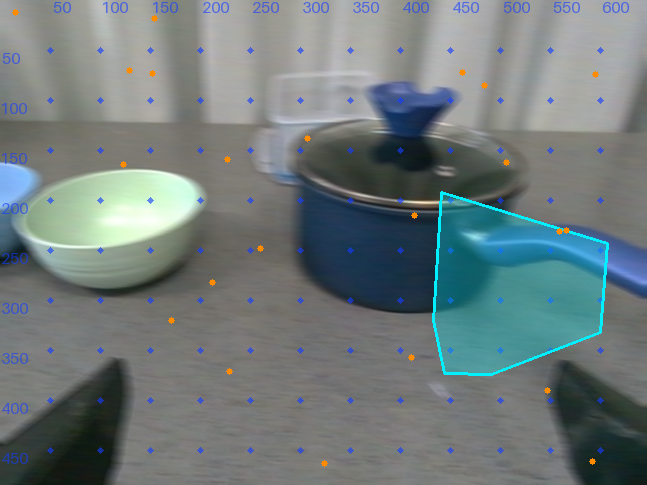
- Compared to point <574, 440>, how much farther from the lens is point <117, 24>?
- Roughly 0.575 m.
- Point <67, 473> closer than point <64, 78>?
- Yes.
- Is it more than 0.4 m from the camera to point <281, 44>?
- Yes.
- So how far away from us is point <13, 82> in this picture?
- Roughly 0.717 m.
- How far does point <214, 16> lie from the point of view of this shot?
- Roughly 0.680 m.
